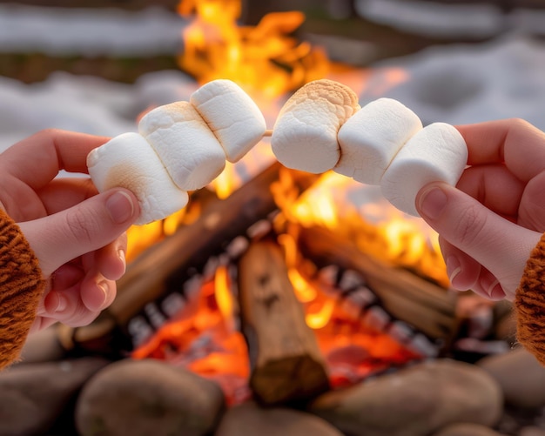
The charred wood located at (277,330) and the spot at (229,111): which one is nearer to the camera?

spot at (229,111)

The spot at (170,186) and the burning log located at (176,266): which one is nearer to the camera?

spot at (170,186)

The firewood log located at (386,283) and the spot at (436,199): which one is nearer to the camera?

spot at (436,199)

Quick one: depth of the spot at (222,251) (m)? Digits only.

1.286

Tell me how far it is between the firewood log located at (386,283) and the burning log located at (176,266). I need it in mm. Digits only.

290

